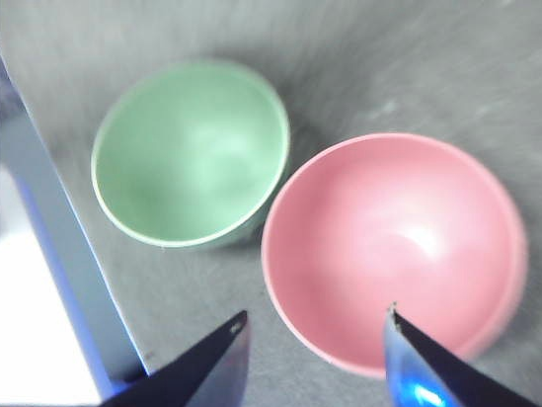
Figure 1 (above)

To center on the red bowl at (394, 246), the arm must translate right.
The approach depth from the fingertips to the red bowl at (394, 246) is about 0.195 meters.
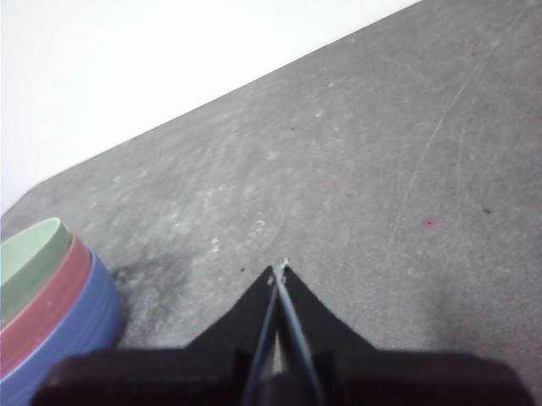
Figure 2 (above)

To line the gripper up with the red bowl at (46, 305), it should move 0.161 meters left and 0.093 meters down.
